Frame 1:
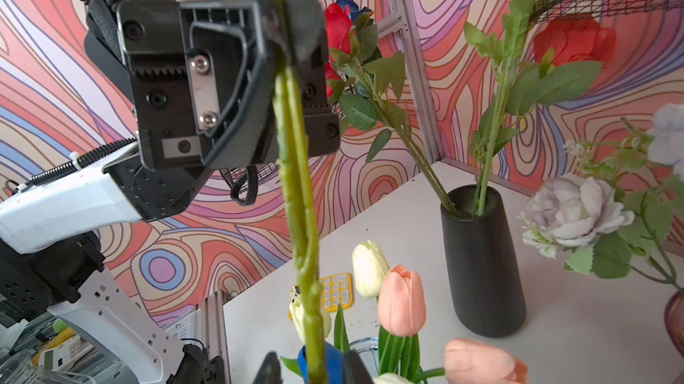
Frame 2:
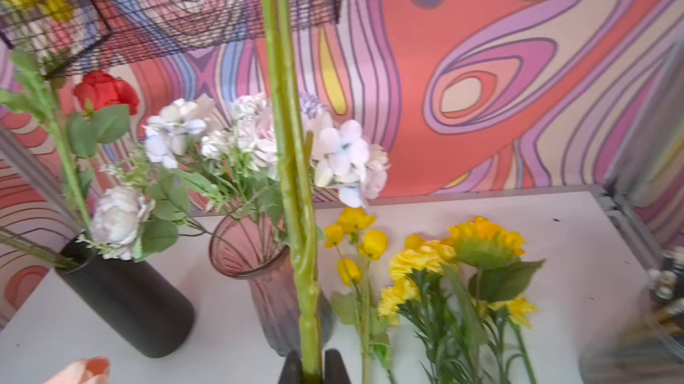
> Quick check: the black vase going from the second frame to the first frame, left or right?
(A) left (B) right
(B)
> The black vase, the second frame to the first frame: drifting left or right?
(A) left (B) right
(B)
